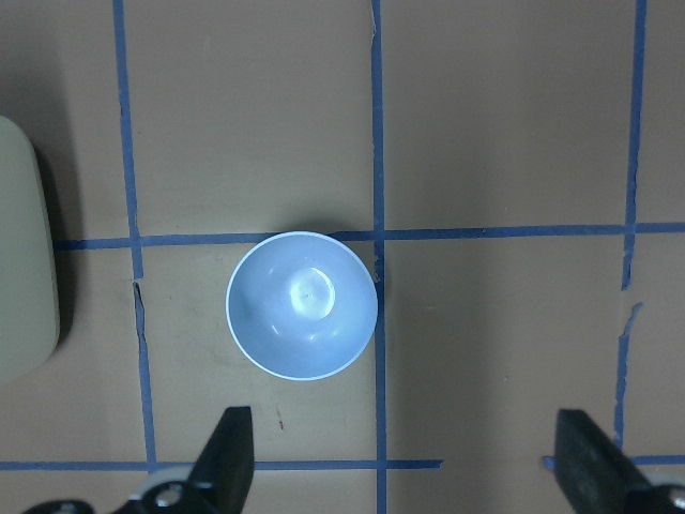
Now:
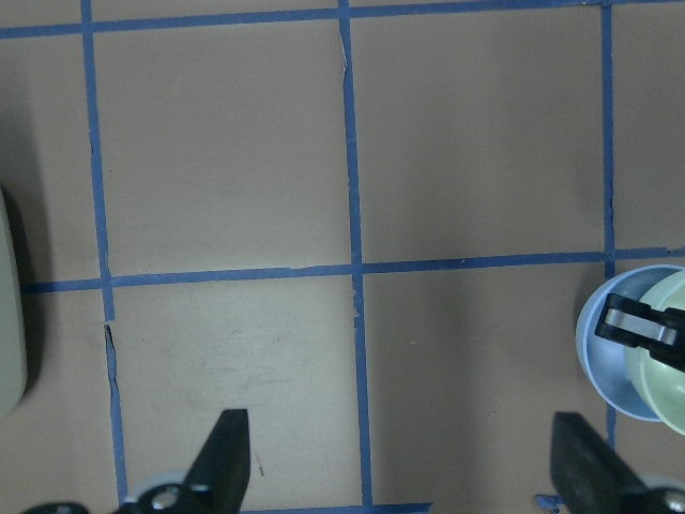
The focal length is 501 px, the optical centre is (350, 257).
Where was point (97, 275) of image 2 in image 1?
[127, 234]
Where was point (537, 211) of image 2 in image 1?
[560, 183]
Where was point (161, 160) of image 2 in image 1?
[189, 122]
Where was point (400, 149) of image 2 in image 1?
[426, 117]
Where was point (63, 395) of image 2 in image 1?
[94, 348]
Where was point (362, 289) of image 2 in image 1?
[383, 255]
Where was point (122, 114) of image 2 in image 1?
[151, 75]
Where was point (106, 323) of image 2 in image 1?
[135, 281]
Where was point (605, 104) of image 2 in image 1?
[635, 76]
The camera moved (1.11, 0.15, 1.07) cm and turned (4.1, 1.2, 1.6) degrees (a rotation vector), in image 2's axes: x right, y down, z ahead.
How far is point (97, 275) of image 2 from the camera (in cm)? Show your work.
Same point in image 1: (127, 234)
Lens distortion: small
Without the rotation = (127, 234) rotated by (-4.1, -1.2, -1.6) degrees = (114, 276)
Disparity in x = 114 − 97 = 17 px
Pixels from centre = 114 − 350 = -236 px
Depth = (focal length × move right − pixels from centre × move ahead) / disparity = (501 × 1.11 − (-236) × 1.07) / 17 = (556.11 − (-252.52)) / 17 = 808.63 / 17 = 47.6 cm
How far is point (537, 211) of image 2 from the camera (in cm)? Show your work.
Same point in image 1: (560, 183)
Lens distortion: small
Without the rotation = (560, 183) rotated by (-4.1, -1.2, -1.6) degrees = (544, 214)
Disparity in x = 544 − 537 = 7 px, too small to triangulate
Depth by eye ≈ 46.7 cm
